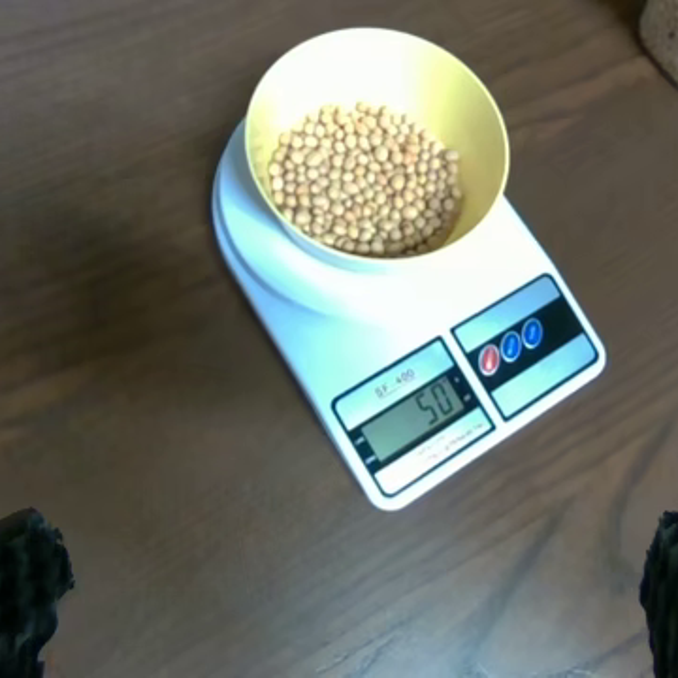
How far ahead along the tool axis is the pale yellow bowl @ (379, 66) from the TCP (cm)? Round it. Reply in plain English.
Ignoring sideways offset, the pale yellow bowl @ (379, 66) is ahead of the fingertips along the gripper's axis by 26 cm.
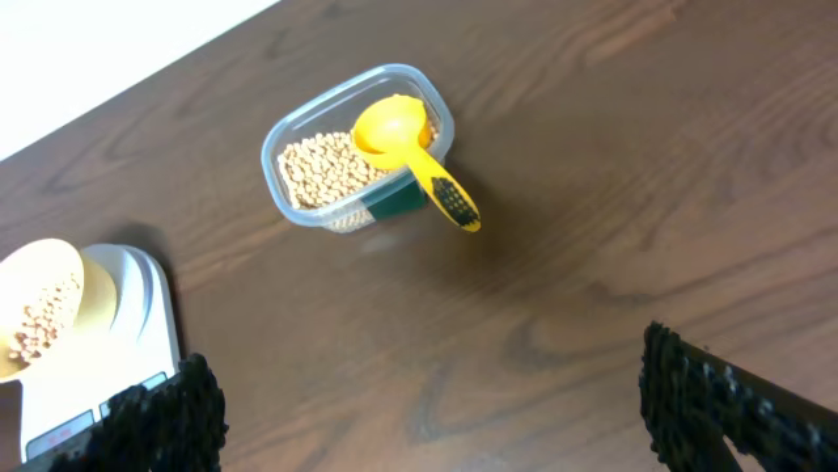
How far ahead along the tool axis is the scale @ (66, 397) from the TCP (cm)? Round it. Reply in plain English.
Ignoring sideways offset, the scale @ (66, 397) is ahead of the fingertips along the gripper's axis by 20 cm.
